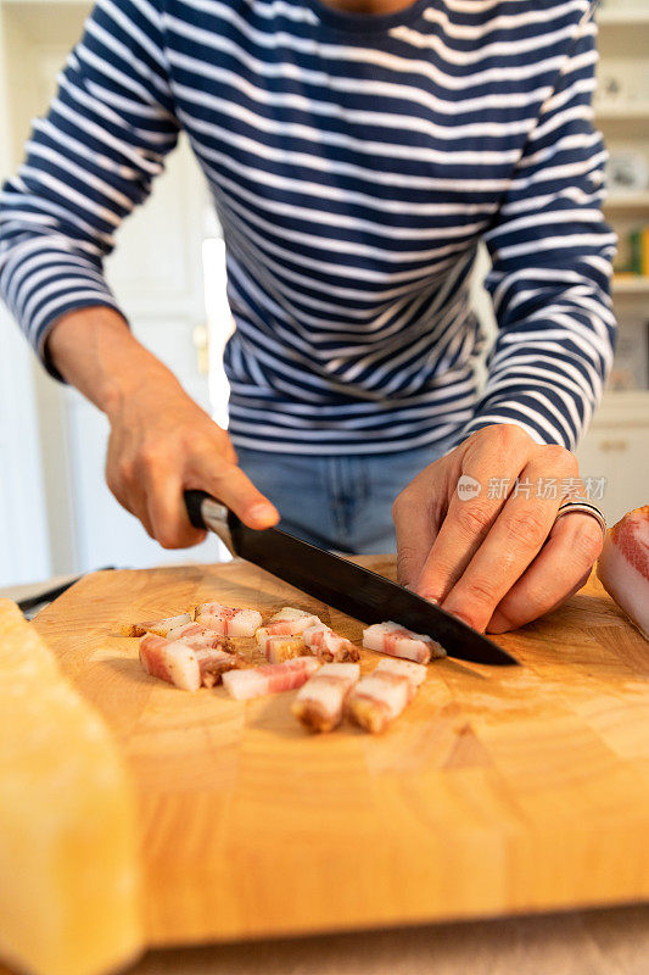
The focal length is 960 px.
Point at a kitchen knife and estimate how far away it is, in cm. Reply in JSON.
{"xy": [341, 581], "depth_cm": 65.6}
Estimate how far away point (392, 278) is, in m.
0.841
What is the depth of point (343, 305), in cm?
85.5
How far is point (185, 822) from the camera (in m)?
0.452
